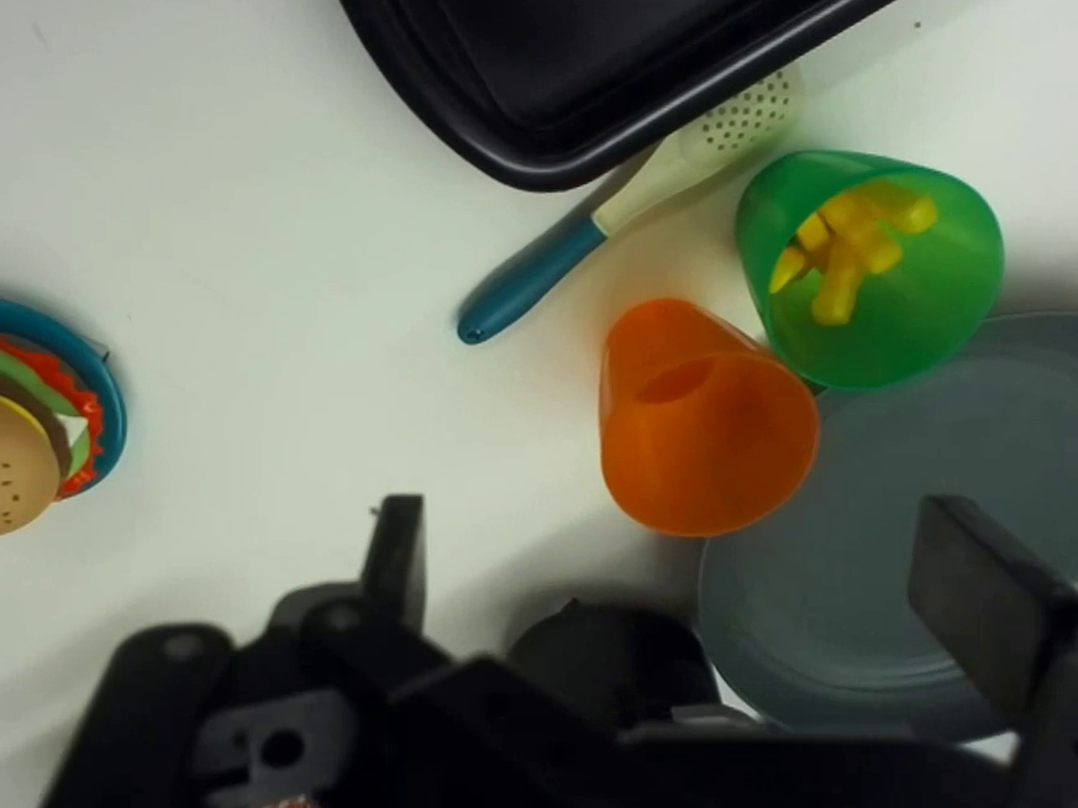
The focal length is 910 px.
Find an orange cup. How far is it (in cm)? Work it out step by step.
Location: (708, 446)
Edge pixels: (709, 314), (709, 536)
Apparent span = 536 - 314 = 222 px
True span: about 8.5 cm
Depth = focal length * true span / apparent span = 910 * 8.5 / 222 = 34.8 cm
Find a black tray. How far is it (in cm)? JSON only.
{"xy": [548, 74], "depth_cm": 33.3}
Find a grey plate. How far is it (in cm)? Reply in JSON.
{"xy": [1031, 446], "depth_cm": 42.6}
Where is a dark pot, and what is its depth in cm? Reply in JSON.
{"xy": [603, 656], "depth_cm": 41.9}
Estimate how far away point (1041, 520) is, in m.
0.447
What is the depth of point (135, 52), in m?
0.323
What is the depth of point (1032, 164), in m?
0.361
